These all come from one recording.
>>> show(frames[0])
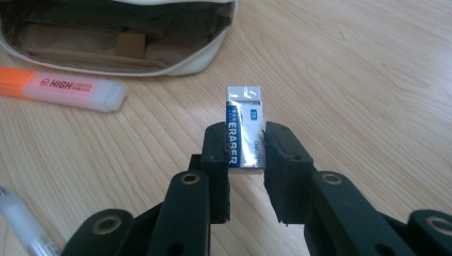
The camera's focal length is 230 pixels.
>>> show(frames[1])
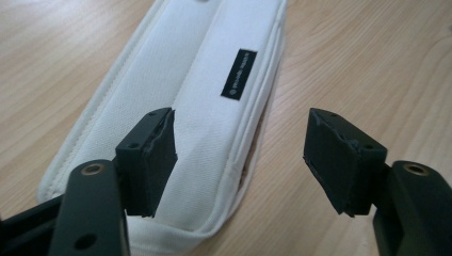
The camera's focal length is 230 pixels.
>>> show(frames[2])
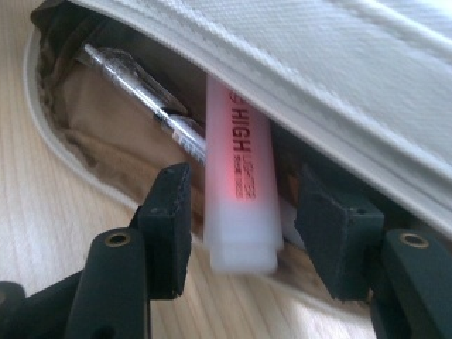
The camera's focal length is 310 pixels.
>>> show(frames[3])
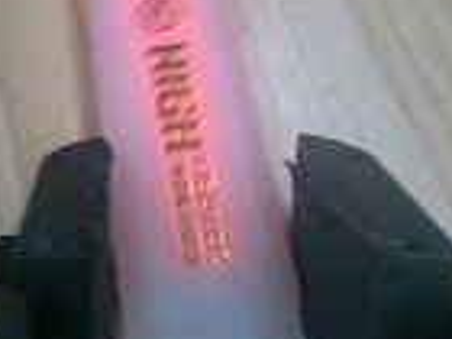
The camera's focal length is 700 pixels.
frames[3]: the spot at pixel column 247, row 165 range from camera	9.1 cm.
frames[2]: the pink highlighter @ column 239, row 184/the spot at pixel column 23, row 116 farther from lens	The spot at pixel column 23, row 116.
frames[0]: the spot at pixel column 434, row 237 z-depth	4.9 cm.
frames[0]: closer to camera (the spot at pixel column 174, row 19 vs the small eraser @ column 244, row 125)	The small eraser @ column 244, row 125.
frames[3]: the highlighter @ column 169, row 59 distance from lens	9.7 cm.
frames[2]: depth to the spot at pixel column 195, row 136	12.1 cm.
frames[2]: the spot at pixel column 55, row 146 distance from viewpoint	14.4 cm.
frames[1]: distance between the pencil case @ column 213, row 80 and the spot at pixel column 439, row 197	16.8 cm.
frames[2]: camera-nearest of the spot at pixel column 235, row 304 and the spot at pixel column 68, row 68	The spot at pixel column 235, row 304.
